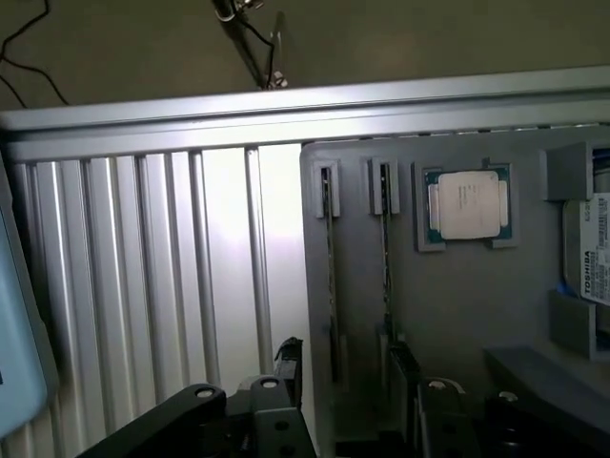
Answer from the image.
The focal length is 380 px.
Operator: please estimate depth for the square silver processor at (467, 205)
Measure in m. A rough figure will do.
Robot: around 0.23 m
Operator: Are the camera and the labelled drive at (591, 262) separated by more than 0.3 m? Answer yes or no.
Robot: no
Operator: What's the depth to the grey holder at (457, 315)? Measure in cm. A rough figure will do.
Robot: around 25 cm
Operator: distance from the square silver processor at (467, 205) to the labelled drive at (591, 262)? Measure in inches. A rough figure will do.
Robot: around 3 in
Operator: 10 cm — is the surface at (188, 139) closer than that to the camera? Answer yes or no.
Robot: no
